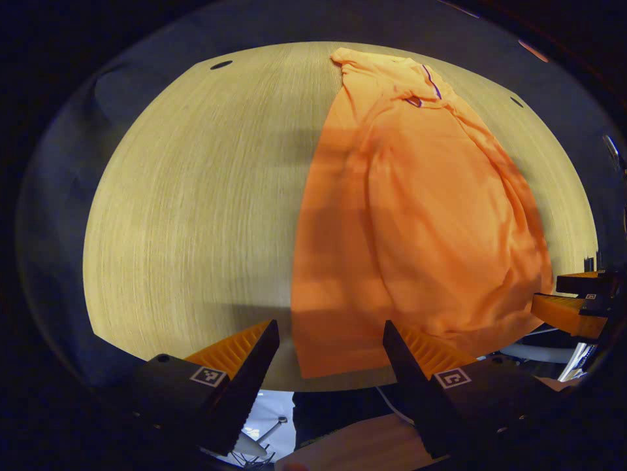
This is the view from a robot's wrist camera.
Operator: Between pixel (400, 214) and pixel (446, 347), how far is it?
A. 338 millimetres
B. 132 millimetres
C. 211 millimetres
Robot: B
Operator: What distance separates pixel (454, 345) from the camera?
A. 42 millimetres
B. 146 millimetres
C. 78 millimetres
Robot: B
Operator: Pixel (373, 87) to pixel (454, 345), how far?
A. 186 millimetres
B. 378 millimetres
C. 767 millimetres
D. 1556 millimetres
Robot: B
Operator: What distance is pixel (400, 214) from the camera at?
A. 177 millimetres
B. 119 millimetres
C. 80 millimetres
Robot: A
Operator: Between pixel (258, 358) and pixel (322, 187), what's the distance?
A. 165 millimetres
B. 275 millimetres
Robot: A
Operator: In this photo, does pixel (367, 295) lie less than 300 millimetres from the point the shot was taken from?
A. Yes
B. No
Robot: A
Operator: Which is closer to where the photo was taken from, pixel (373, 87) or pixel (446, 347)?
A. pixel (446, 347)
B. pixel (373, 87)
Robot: A
